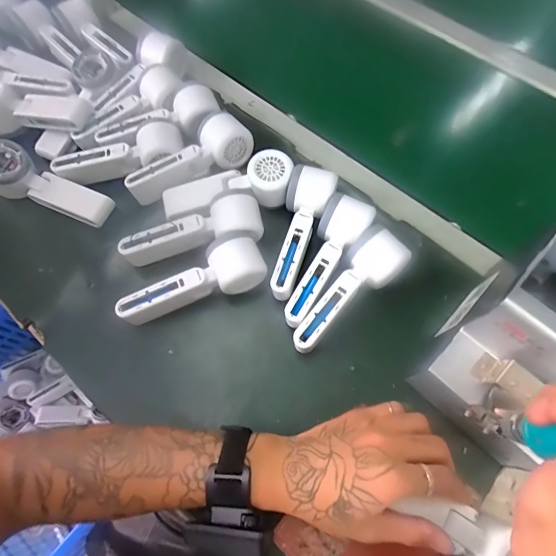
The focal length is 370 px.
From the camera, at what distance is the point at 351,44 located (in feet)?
3.842

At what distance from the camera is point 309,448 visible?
308 mm

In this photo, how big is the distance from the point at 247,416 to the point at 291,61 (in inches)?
43.94

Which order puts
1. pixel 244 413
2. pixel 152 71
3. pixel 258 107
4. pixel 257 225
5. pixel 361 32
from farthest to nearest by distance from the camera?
pixel 361 32, pixel 258 107, pixel 152 71, pixel 257 225, pixel 244 413

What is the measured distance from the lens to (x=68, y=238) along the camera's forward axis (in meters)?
0.490

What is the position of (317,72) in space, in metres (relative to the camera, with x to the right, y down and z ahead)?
(0.125, -0.655, 1.188)

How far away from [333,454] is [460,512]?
12.2cm

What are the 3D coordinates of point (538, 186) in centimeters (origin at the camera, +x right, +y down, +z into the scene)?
(90.8, -32.0, 129.9)

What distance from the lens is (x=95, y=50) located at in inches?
20.31

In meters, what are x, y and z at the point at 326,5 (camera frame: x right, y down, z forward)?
(0.142, -0.799, 1.092)

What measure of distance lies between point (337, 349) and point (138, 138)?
0.361 metres

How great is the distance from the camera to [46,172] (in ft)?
1.521

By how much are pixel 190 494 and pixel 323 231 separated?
29.2 centimetres

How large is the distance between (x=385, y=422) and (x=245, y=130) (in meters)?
0.367

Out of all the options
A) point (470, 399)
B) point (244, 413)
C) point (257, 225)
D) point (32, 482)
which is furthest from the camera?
point (257, 225)

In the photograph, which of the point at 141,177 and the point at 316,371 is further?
the point at 141,177

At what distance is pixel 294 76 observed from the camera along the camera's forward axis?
3.849 ft

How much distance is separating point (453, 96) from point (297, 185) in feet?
3.795

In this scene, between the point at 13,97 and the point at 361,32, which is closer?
the point at 13,97

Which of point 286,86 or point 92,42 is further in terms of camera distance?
point 286,86

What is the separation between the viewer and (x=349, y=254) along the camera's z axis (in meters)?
0.420

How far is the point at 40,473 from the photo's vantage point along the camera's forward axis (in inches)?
11.45

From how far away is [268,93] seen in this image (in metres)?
1.189
